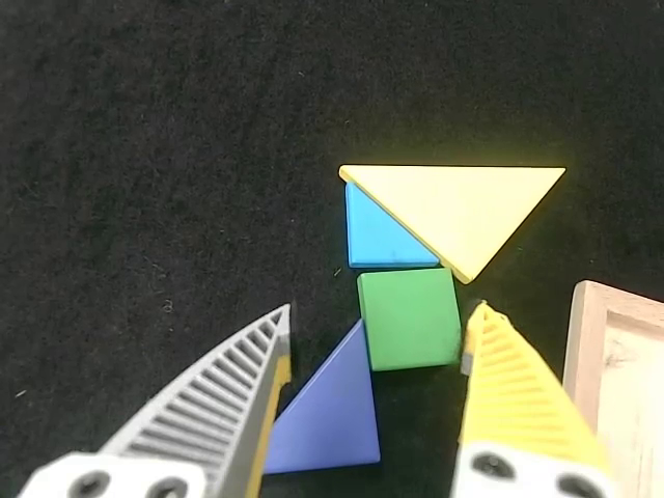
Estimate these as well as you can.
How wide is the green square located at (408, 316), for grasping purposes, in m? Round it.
about 0.04m
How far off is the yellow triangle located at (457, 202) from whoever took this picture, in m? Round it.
about 0.19m
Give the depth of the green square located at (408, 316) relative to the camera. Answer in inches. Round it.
about 7in
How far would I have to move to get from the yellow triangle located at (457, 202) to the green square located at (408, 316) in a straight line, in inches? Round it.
about 2in
